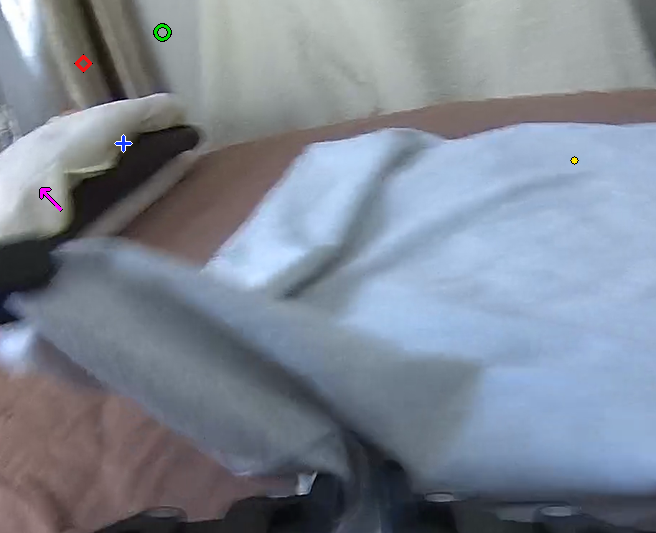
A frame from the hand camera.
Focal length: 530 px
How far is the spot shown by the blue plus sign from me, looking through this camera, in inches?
about 22.7 in
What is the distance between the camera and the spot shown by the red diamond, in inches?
about 46.3 in
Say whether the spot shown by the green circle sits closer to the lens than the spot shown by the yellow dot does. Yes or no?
no
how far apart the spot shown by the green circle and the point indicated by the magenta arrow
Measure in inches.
about 42.2 in
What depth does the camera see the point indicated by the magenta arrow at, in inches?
about 18.2 in
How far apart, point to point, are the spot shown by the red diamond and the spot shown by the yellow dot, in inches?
about 47.7 in
